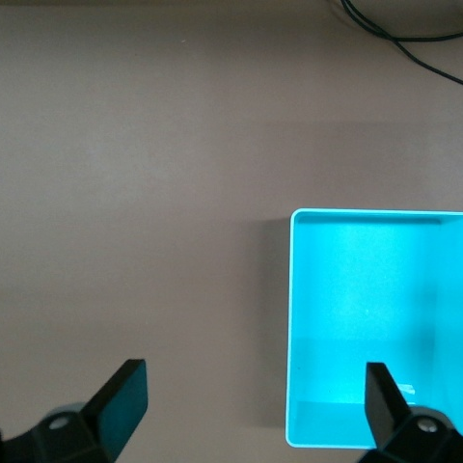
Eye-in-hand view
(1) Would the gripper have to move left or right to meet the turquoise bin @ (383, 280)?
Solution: Easy: right.
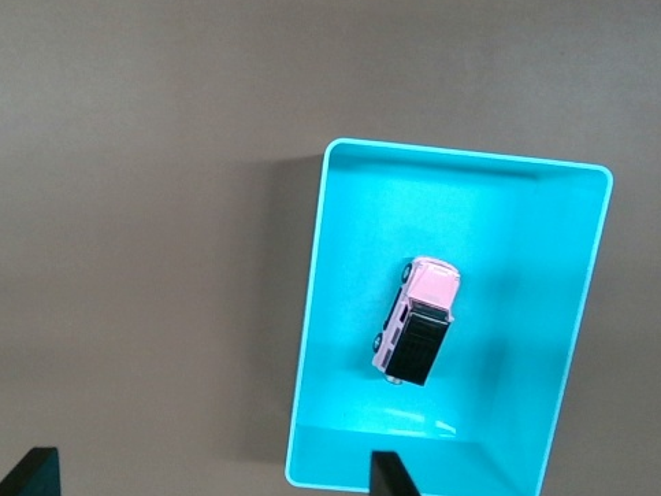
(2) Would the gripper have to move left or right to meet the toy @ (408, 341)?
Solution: Easy: right.
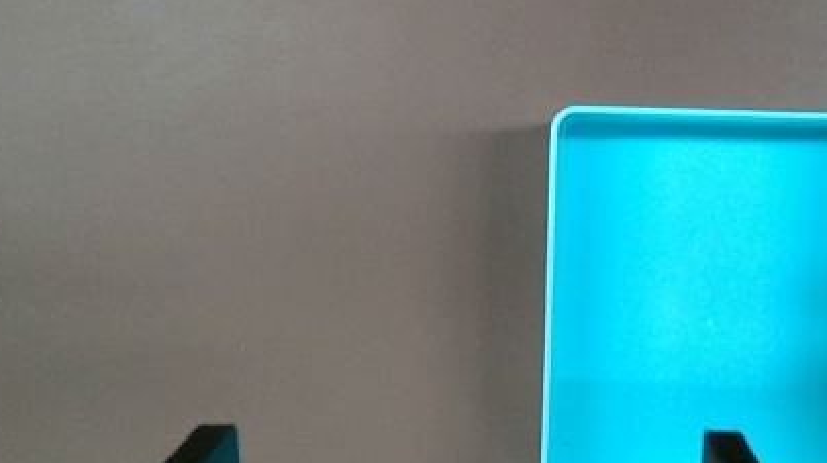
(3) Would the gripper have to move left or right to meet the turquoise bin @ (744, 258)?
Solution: Easy: right.
